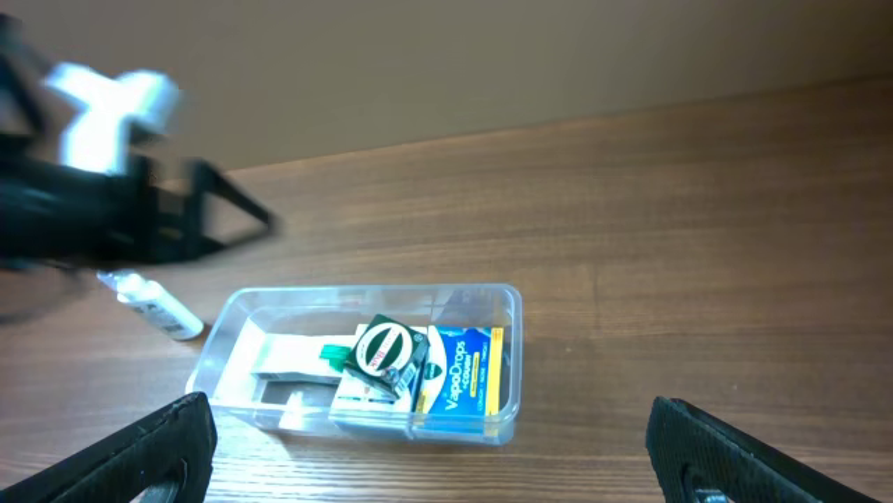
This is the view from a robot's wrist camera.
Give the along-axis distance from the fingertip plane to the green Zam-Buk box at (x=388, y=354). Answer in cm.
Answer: 28.3 cm.
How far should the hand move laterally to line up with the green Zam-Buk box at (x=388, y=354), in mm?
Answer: Left by 54 mm.
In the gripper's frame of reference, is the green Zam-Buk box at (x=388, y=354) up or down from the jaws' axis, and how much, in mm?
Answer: Down by 202 mm.
